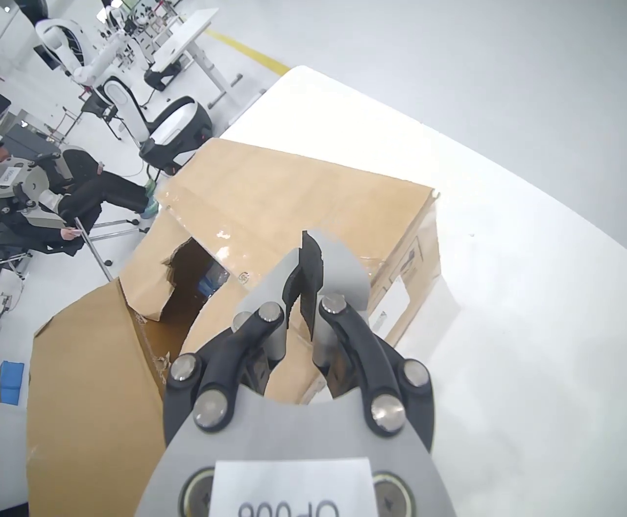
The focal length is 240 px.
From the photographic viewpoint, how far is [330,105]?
1.559ft

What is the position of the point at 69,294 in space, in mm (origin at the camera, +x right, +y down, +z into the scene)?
(-2548, 484, 2371)

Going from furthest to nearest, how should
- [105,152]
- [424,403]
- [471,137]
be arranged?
[105,152], [471,137], [424,403]

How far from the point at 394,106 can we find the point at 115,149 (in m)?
4.05

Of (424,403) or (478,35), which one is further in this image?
(478,35)

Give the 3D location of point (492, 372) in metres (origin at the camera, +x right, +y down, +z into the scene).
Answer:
(0.173, 0.114, 0.207)

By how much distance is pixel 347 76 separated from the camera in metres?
1.45

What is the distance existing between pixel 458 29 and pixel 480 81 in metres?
0.47

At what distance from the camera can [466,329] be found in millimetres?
230

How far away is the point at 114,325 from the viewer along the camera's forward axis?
24.6cm

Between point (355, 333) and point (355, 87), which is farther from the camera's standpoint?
point (355, 87)

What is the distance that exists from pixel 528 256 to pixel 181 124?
2222 mm

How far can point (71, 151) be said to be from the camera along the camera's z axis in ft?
1.05

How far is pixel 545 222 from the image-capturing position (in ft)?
0.74

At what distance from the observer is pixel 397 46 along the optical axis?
1.34 meters

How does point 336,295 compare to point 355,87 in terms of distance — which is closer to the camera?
point 336,295

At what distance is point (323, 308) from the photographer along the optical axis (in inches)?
3.28

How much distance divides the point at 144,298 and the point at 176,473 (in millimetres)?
264

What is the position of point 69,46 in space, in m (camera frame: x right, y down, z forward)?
(-1.478, -1.268, 1.267)

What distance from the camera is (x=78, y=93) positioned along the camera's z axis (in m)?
3.75

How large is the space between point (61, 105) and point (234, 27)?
341.2 centimetres

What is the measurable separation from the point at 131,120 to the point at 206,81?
1.21 metres

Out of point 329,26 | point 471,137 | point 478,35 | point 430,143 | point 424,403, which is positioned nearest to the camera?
point 424,403
